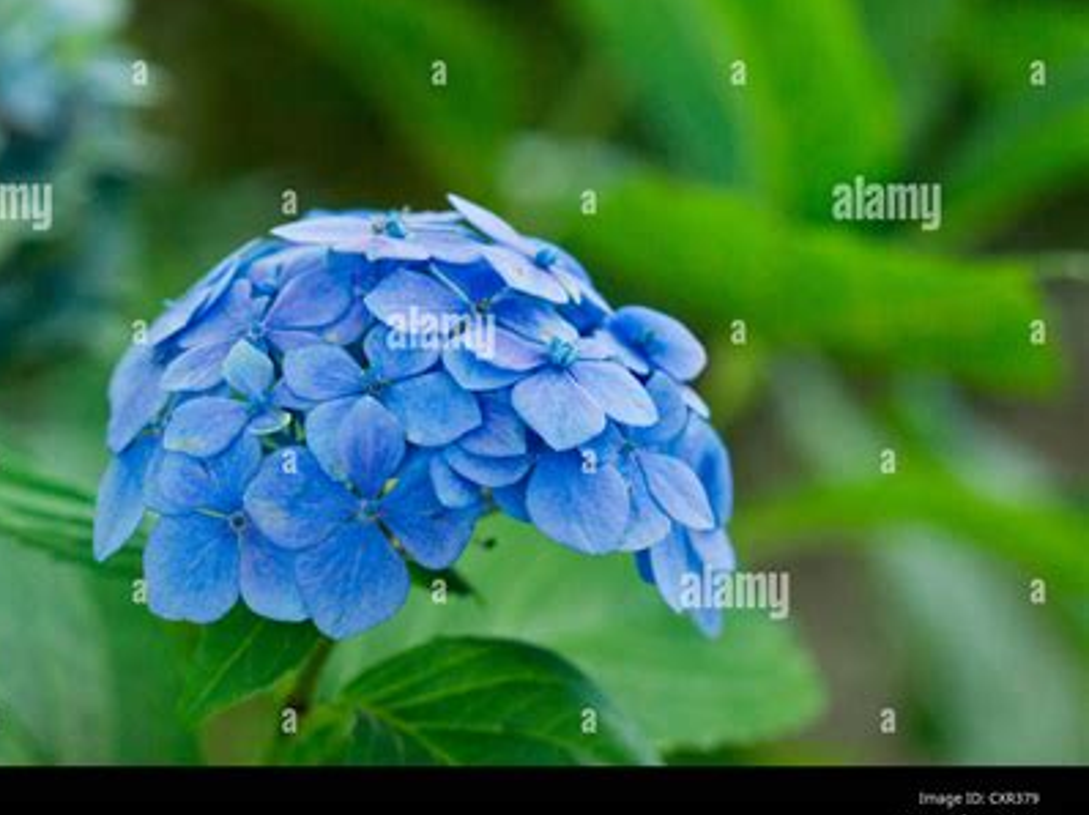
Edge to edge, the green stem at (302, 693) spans 0.5 centimetres.
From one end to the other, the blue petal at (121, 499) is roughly 2.5 centimetres.
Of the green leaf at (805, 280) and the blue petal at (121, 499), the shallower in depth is the blue petal.
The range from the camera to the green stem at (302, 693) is 68.5 centimetres.
